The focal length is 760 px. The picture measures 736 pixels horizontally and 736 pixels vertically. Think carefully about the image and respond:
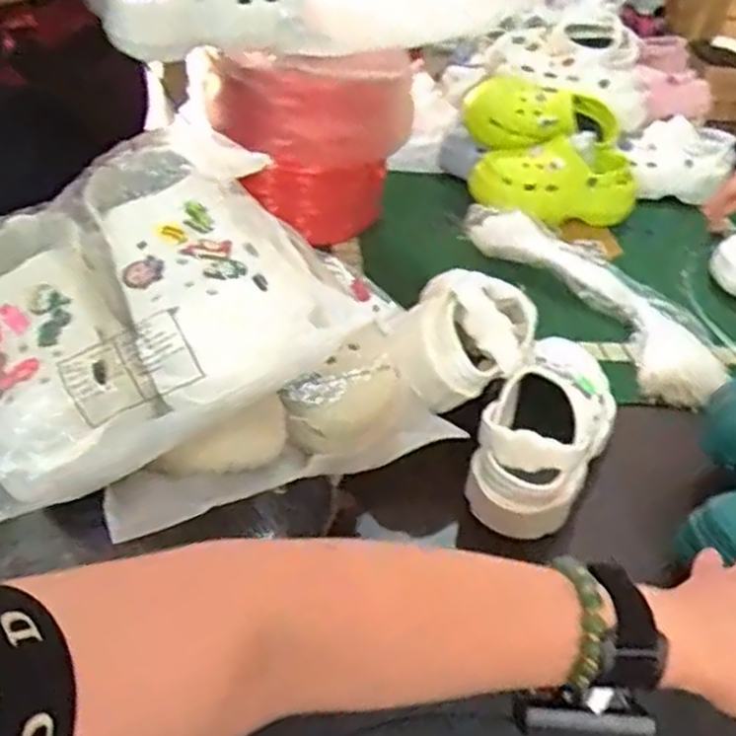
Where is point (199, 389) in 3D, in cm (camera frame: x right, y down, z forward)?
(-10.7, 1.4, 48.6)

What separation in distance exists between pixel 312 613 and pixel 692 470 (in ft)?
2.186

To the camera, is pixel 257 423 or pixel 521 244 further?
pixel 521 244

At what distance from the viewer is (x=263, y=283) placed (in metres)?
0.520

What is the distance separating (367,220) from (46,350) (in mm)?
669

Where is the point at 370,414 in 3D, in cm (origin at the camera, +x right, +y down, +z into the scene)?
(0.2, 3.7, 59.5)

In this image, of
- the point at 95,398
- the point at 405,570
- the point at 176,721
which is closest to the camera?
the point at 176,721

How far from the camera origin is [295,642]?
32.7cm

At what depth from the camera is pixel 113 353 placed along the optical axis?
482mm

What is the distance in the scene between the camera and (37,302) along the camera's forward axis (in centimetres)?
52.9

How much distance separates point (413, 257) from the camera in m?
1.135

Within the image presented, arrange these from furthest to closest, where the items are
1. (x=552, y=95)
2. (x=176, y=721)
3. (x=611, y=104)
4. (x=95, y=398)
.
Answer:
(x=611, y=104) > (x=552, y=95) > (x=95, y=398) > (x=176, y=721)

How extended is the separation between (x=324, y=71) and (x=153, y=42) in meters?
0.214

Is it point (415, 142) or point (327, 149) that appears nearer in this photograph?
point (327, 149)

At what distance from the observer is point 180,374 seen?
48.8cm

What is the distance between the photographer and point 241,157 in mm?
673

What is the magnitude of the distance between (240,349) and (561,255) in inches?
25.68

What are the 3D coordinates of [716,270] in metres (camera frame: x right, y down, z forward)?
(0.506, -0.141, 1.107)

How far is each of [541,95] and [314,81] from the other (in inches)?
15.57

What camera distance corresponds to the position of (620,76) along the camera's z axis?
1.331m

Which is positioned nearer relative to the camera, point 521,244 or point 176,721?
point 176,721

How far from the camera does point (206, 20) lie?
846mm

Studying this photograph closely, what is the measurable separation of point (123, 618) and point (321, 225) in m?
0.825
